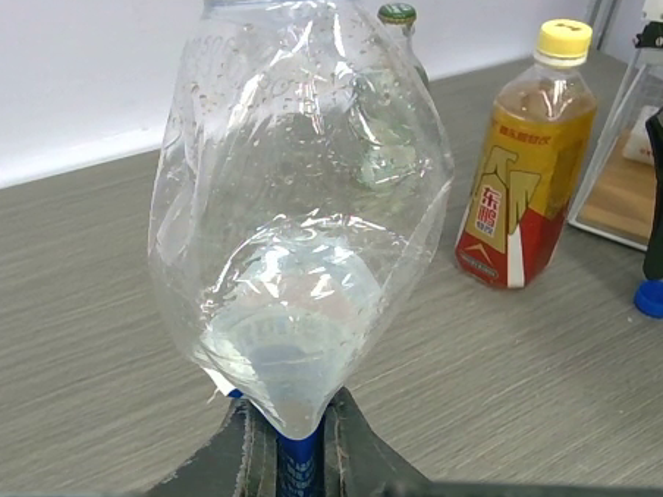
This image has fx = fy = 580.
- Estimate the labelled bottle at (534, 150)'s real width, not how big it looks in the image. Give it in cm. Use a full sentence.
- To fit around the labelled bottle at (534, 150), the fingers should spread 6.6 centimetres.
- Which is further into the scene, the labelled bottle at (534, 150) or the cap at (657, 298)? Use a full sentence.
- Out of the labelled bottle at (534, 150) and the cap at (657, 298), the one further from the camera is the cap.
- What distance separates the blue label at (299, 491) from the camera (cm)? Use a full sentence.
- The z-distance from the camera to the blue label at (299, 491) is 11.9 centimetres.
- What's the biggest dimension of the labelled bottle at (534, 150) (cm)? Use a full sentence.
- Along its longest axis, the labelled bottle at (534, 150) measures 18.2 centimetres.
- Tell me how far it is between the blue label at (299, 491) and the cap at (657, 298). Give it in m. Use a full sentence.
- Going straight from the blue label at (299, 491) to the cap at (657, 298) covers 0.410 metres.
